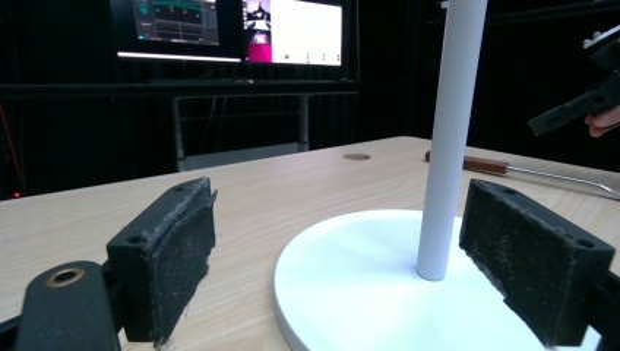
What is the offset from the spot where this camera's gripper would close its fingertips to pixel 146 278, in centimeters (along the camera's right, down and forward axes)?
(-4.3, 1.4, -4.9)

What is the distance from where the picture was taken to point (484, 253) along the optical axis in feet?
0.30

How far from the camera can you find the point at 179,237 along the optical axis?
7.7cm

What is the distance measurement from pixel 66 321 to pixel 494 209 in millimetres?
99

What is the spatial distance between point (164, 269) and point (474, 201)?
0.09 m

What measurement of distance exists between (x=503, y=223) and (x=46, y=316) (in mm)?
101

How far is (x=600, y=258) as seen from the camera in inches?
2.53

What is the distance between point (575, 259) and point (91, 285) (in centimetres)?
9.5

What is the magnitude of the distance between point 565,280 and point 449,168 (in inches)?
5.01

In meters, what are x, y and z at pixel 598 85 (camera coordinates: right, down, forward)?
(0.363, -0.114, 0.396)

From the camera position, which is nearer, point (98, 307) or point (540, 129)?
point (98, 307)

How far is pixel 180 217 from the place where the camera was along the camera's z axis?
7.8 cm

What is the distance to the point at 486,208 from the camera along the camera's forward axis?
9.1 centimetres

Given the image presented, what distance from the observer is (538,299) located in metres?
0.07

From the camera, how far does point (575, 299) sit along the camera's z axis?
0.219 ft

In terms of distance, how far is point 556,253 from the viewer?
6.9 cm

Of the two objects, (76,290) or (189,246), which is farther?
(189,246)

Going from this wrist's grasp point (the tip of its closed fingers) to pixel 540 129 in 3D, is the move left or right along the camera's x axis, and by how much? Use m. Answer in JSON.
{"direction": "right", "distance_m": 0.310}

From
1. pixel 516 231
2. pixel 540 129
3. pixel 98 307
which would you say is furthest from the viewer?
pixel 540 129

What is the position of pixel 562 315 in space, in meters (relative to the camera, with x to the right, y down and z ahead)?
(0.054, 0.030, 0.068)

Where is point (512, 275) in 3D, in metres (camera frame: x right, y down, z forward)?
(0.052, 0.026, 0.081)

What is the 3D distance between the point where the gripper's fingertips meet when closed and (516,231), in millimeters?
55

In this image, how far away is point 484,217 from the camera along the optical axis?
0.09m

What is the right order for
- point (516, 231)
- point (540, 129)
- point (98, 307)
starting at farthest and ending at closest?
point (540, 129)
point (516, 231)
point (98, 307)
